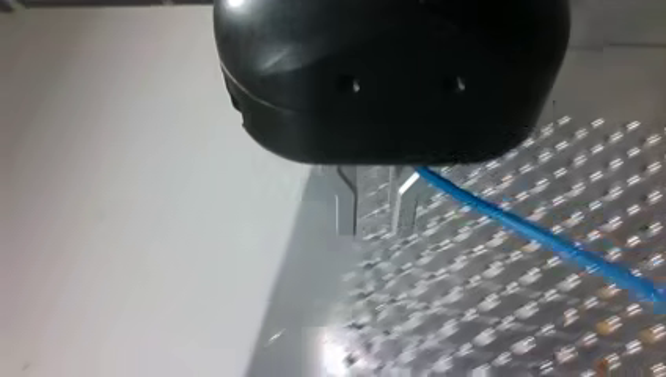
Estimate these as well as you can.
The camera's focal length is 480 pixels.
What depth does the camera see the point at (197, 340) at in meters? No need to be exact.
roughly 0.31 metres
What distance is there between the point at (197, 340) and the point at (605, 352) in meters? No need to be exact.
roughly 0.24 metres
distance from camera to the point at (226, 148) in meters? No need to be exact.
roughly 0.38 metres
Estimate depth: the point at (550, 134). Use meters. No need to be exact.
roughly 0.31 metres
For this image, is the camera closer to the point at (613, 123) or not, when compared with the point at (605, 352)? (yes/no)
no
